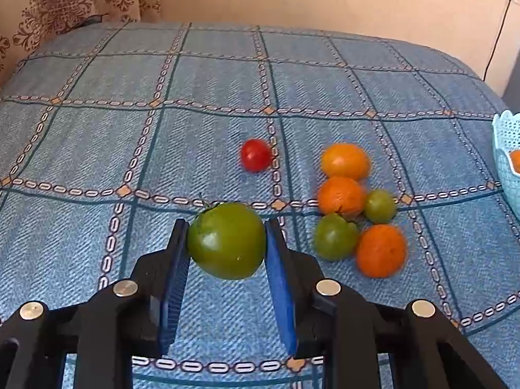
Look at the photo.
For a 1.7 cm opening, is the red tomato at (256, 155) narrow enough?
nope
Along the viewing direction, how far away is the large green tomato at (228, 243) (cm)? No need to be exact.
10
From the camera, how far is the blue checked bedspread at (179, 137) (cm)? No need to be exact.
30
